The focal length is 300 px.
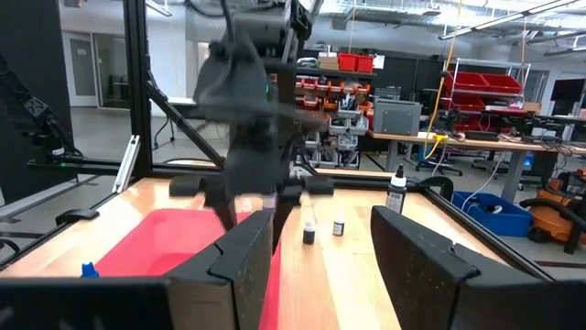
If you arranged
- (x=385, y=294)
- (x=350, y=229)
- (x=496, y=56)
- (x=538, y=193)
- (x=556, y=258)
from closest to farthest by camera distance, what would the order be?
(x=385, y=294) < (x=350, y=229) < (x=556, y=258) < (x=538, y=193) < (x=496, y=56)

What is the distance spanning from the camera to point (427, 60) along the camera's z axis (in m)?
3.54

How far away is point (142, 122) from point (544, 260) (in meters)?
2.46

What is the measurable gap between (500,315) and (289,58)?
0.31 metres

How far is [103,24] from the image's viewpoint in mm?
3801

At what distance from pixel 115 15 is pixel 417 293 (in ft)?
15.85

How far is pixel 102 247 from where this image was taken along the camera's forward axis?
441 mm

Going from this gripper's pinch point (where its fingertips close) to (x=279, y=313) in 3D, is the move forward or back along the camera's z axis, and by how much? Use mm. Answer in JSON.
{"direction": "forward", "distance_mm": 234}

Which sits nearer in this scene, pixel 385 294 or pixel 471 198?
pixel 385 294

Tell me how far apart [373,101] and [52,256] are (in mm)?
2112

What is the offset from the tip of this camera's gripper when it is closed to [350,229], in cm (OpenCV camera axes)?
(9.8, 10.1, 44.9)

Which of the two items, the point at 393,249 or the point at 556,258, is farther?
the point at 556,258

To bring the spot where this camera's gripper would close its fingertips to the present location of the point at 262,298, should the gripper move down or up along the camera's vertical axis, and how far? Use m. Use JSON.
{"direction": "down", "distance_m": 0.020}

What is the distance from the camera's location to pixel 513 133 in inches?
108.67

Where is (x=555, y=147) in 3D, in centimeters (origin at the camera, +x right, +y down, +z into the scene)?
(192.4, -13.5, 215.0)

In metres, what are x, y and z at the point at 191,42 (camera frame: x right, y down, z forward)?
(-1.461, -1.788, 4.303)

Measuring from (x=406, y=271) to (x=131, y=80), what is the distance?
0.73 m

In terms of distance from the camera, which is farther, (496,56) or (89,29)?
(496,56)

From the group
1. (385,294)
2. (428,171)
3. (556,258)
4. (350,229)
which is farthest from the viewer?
(428,171)

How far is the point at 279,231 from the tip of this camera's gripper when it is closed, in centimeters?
25.8

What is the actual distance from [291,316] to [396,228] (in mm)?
296

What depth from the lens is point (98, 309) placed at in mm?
36

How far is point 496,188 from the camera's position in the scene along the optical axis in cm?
304.1

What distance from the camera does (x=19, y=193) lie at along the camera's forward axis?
1.94 metres

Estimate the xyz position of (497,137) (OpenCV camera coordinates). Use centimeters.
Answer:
(170.8, -23.8, 244.9)

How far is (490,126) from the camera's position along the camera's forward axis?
293.6cm

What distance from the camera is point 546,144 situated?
2.29 meters
